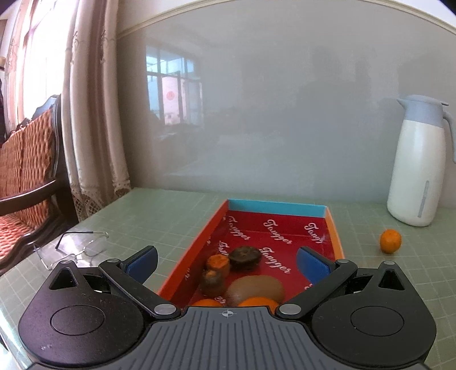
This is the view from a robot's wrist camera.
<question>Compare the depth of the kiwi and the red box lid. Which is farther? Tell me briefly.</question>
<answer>The red box lid is more distant.</answer>
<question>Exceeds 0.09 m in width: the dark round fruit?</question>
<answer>No.</answer>
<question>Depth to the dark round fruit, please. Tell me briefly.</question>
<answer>Maybe 0.264 m.</answer>
